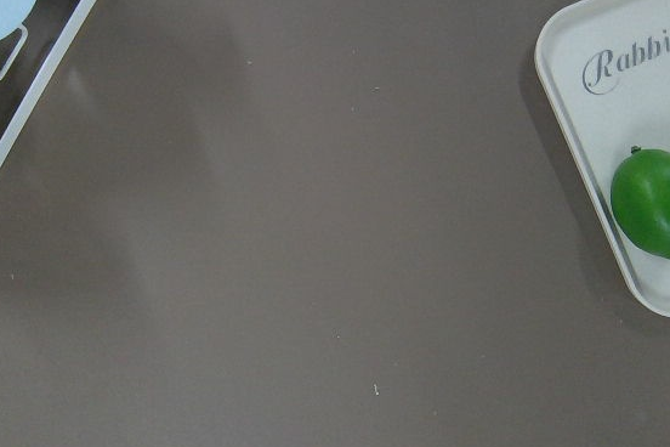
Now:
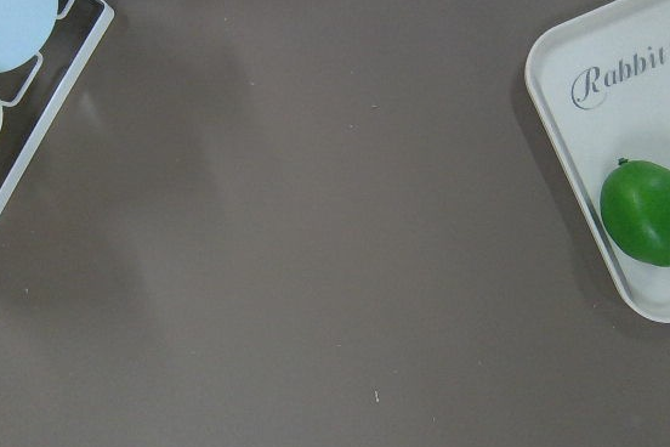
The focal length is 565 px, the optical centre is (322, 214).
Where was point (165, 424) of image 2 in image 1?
[156, 416]
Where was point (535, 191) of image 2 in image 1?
[543, 179]
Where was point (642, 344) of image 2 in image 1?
[649, 338]
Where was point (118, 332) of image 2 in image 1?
[107, 321]
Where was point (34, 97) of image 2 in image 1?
[19, 74]
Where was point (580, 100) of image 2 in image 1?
[592, 84]
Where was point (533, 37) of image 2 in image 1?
[543, 18]
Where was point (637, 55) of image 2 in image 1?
[652, 38]
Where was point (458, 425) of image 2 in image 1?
[458, 420]
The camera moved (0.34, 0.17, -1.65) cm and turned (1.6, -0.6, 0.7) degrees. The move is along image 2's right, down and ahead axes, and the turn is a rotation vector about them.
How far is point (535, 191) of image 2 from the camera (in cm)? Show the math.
Same point in image 1: (543, 179)
Lens distortion: small
Without the rotation = (543, 179) rotated by (-1.6, 0.6, -0.7) degrees = (549, 192)
Shift in x = 549 − 535 = 14 px
Pixels from centre = 549 − 322 = 227 px
Depth = (focal length × move right − pixels from centre × move ahead) ÷ shift = (565 × 0.34 − 227 × (-1.65)) ÷ 14 = (192.1 − (-374.55)) ÷ 14 = 566.65 ÷ 14 = 40.5 cm
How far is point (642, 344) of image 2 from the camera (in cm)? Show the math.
Same point in image 1: (649, 338)
Lens distortion: small
Without the rotation = (649, 338) rotated by (-1.6, 0.6, -0.7) degrees = (661, 351)
Shift in x = 661 − 642 = 19 px
Pixels from centre = 661 − 322 = 339 px
Depth = (focal length × move right − pixels from centre × move ahead) ÷ shift = (565 × 0.34 − 339 × (-1.65)) ÷ 19 = (192.1 − (-559.35)) ÷ 19 = 751.45 ÷ 19 = 39.6 cm
